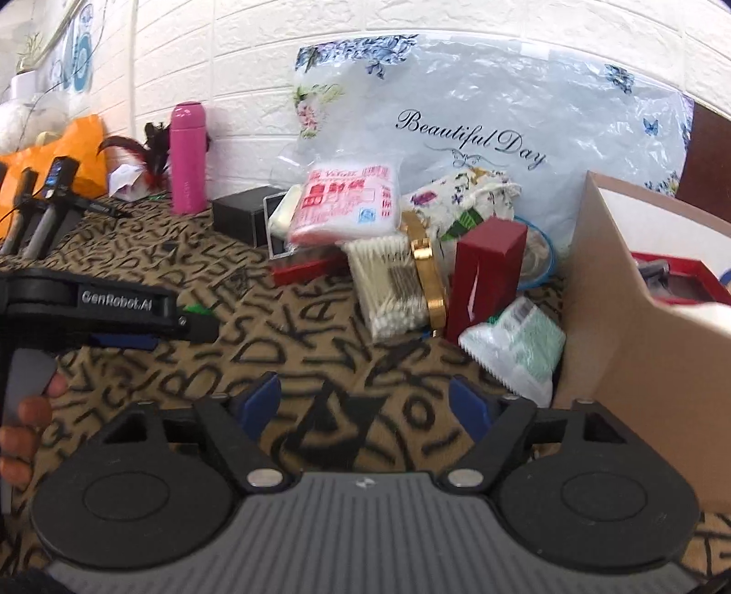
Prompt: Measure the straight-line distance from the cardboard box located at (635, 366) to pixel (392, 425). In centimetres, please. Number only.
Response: 12.7

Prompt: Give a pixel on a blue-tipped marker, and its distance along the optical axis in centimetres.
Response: no blue-tipped marker in this image

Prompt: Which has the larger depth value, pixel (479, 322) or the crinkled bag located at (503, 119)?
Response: crinkled bag located at (503, 119)

